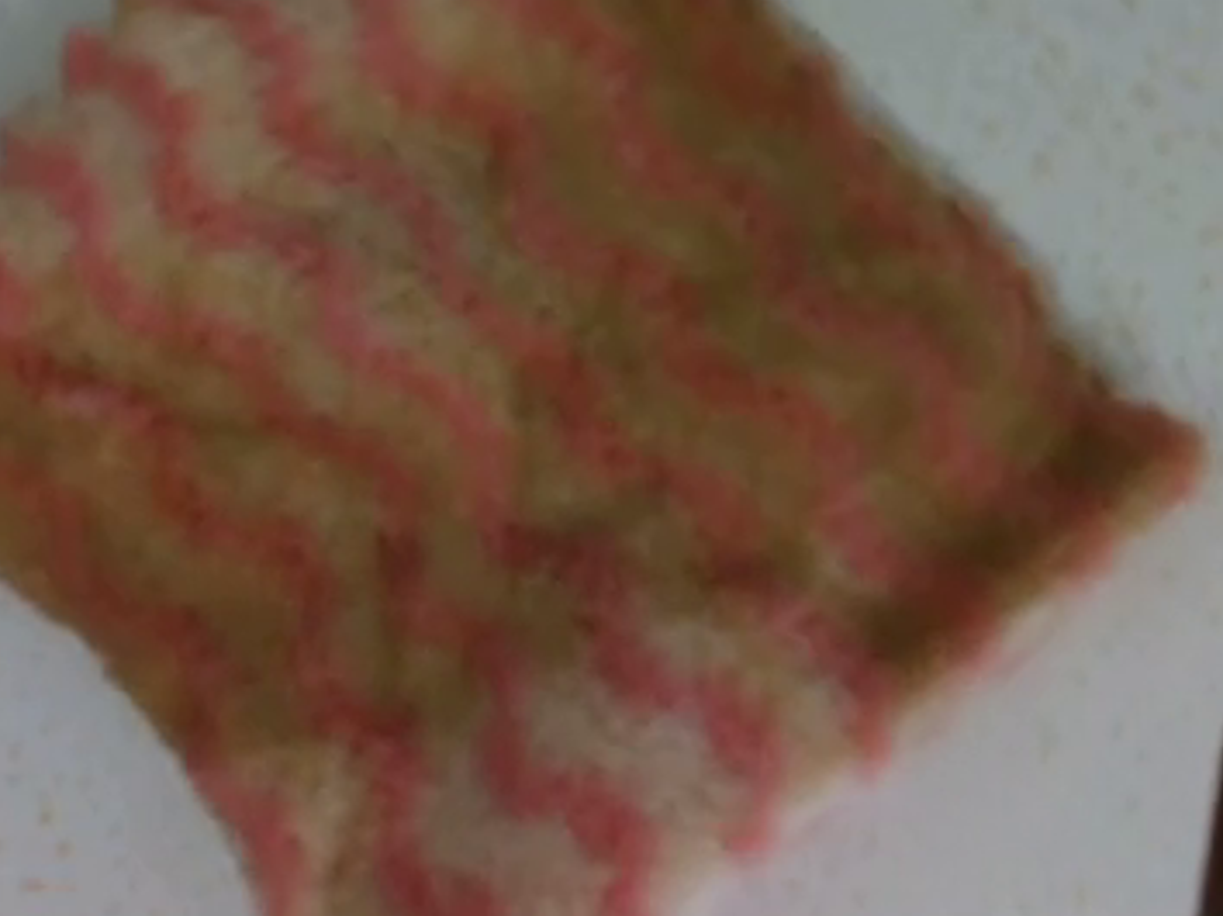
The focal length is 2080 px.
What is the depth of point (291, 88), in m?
0.265
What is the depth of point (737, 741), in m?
0.252
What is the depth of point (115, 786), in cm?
26.0
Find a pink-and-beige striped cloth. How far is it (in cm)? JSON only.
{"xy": [475, 423], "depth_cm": 26.2}
